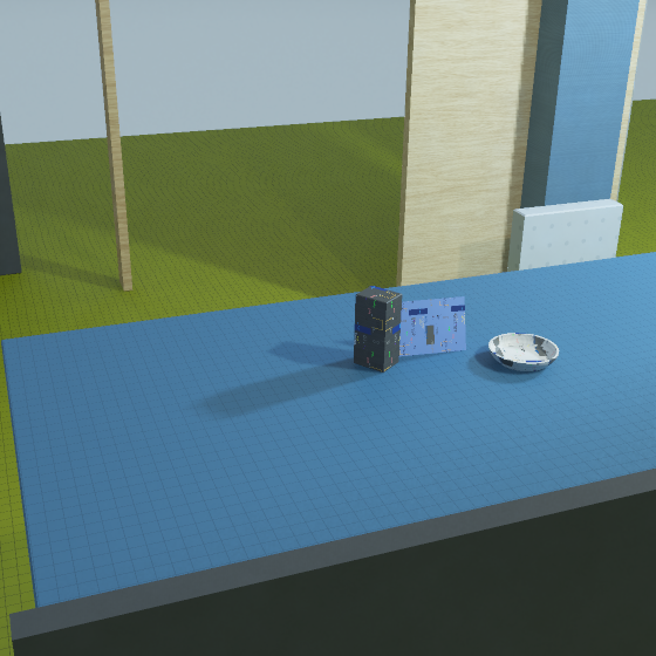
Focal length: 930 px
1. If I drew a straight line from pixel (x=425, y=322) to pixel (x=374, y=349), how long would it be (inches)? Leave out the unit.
3.4
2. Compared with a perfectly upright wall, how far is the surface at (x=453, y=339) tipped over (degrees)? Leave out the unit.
17
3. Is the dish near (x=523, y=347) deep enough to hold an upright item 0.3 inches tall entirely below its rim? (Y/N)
Y
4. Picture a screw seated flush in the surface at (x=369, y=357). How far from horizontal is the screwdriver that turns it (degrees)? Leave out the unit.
0
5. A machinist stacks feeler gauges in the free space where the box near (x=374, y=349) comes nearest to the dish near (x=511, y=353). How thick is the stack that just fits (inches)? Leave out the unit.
4.3
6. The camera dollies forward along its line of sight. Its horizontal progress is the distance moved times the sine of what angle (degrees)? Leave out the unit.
65
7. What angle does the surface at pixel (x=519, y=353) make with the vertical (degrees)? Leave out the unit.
90
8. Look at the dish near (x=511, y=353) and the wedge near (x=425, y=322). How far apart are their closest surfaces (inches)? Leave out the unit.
1.2
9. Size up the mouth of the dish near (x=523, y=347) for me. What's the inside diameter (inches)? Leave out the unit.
3.1
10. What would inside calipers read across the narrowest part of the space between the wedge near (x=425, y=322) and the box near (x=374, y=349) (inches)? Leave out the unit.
0.4
